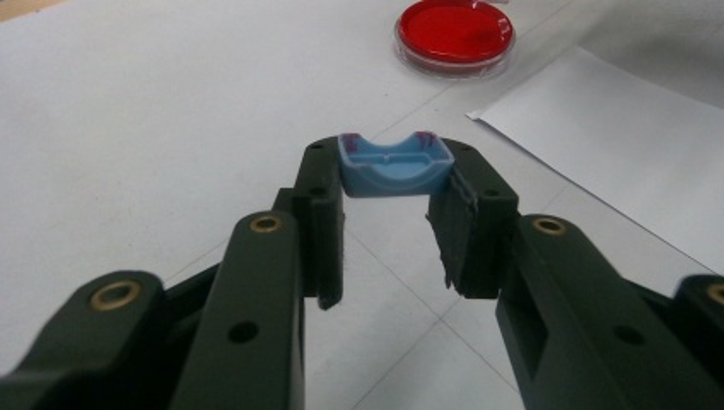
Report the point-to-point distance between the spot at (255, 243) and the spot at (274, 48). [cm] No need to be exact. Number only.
23

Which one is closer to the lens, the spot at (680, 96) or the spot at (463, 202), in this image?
spot at (463, 202)

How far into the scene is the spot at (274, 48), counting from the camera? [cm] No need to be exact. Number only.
26

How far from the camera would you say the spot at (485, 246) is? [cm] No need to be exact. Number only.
8

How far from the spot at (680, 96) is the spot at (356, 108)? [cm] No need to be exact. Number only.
20

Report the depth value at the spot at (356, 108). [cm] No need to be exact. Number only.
22

